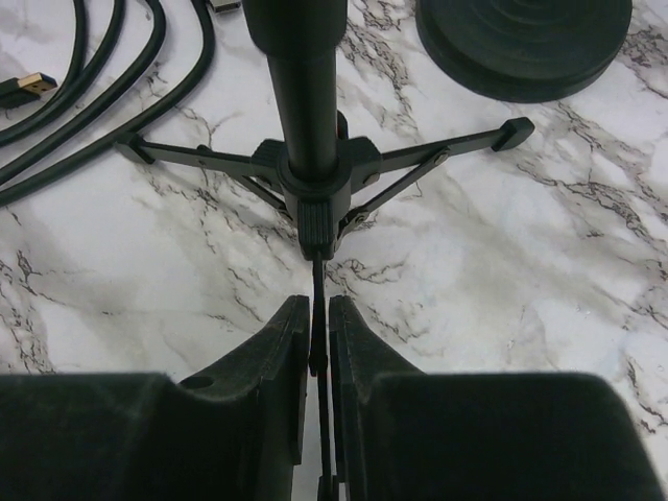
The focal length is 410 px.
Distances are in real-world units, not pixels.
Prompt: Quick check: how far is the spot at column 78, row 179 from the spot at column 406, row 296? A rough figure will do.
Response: 17 cm

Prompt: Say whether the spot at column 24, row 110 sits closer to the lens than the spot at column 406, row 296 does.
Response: Nope

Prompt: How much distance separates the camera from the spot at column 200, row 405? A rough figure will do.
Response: 4 cm

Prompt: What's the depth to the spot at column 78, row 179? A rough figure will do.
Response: 20 cm

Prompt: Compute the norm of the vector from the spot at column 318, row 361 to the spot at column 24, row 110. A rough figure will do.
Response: 21 cm

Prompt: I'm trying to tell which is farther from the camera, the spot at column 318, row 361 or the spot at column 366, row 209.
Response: The spot at column 366, row 209

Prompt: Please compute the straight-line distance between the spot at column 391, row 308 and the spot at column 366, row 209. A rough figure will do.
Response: 5 cm

